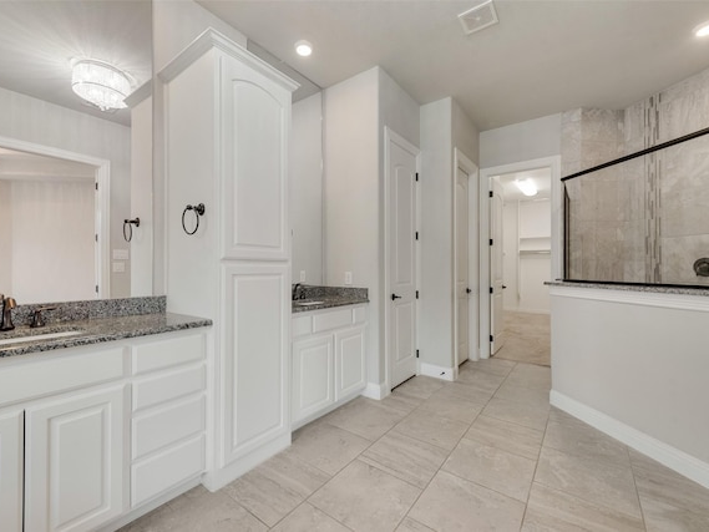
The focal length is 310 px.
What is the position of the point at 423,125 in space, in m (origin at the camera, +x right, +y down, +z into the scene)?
(0.76, -1.58, 3.57)

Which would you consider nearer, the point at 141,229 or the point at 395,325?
the point at 141,229

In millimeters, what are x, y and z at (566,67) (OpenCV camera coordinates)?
(1907, -1792, 2941)

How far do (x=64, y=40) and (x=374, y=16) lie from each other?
189 centimetres

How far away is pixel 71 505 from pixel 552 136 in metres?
5.02

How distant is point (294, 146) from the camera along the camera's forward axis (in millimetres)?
3230

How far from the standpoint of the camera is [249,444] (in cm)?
178

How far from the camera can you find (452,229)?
133 inches

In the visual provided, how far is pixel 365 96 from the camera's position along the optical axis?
2.90m

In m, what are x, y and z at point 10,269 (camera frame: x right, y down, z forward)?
(-1.62, 0.02, 1.40)

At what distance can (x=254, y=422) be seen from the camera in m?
1.81

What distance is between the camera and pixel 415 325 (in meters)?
3.47

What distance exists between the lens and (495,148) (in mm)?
4216

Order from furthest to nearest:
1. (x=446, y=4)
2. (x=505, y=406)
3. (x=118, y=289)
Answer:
(x=505, y=406), (x=446, y=4), (x=118, y=289)

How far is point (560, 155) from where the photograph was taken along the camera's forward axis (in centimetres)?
379

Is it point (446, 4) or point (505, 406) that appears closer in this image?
point (446, 4)

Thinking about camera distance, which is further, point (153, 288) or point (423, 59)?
point (423, 59)

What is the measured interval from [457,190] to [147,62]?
303 centimetres

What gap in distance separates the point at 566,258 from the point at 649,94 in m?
2.05

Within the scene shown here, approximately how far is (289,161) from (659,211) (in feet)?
11.9

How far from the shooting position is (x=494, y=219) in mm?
4267

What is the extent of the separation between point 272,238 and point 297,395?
1.12m

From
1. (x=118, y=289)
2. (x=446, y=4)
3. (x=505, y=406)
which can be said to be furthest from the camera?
(x=505, y=406)
